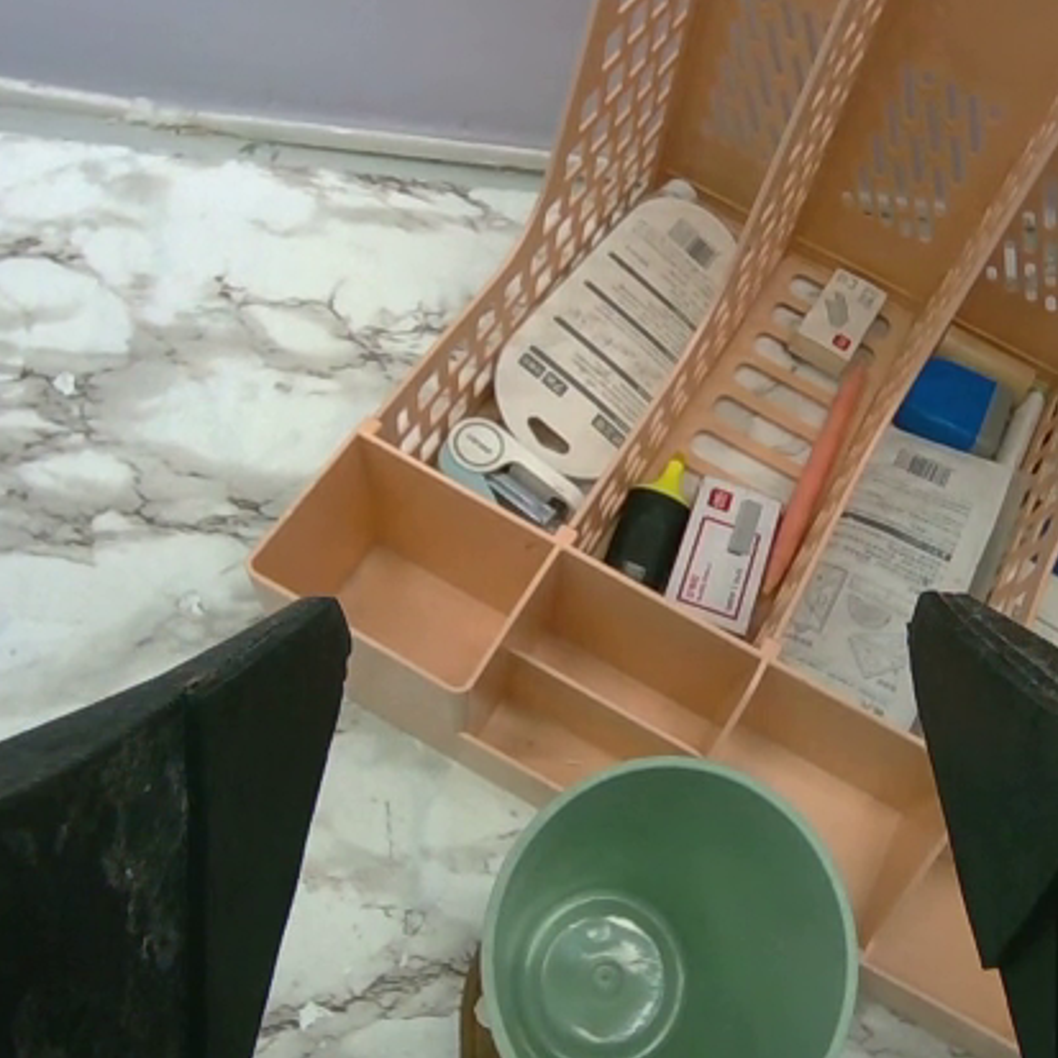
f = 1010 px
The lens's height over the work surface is 398 mm.
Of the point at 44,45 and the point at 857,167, the point at 44,45 is lower.
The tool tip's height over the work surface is 261 mm.
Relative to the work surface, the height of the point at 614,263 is 33 mm.
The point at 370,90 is 16 mm above the work surface.
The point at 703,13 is 118 mm above the work surface.
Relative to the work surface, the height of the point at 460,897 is 0 mm.
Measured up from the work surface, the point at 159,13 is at 47 mm.
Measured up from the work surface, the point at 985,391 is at 26 mm.
